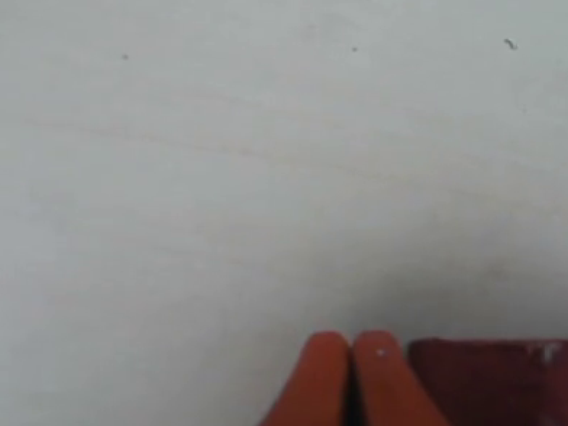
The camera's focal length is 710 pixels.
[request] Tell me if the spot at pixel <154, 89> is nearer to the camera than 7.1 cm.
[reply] No.
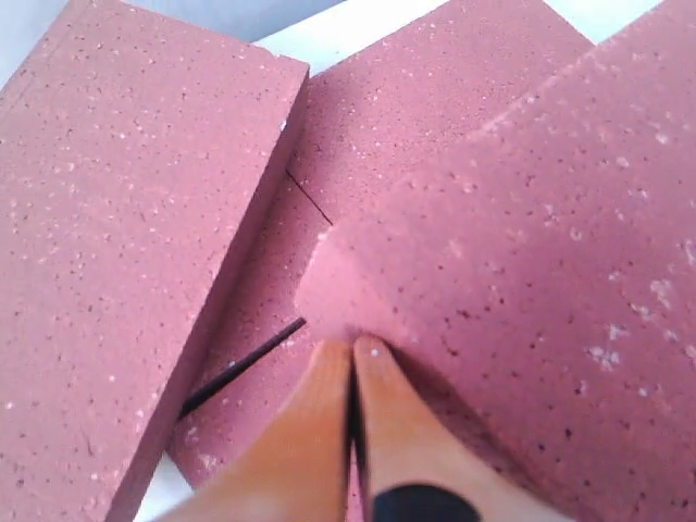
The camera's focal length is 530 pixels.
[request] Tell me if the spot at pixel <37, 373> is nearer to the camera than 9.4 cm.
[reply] No.
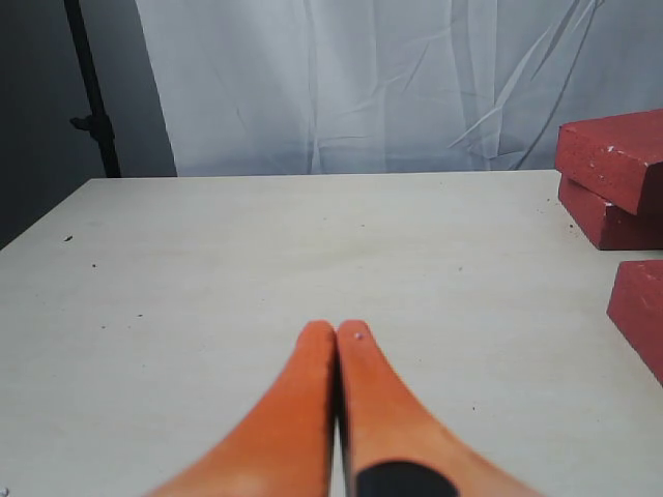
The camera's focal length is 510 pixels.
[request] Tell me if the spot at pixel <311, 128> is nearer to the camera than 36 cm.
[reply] No.
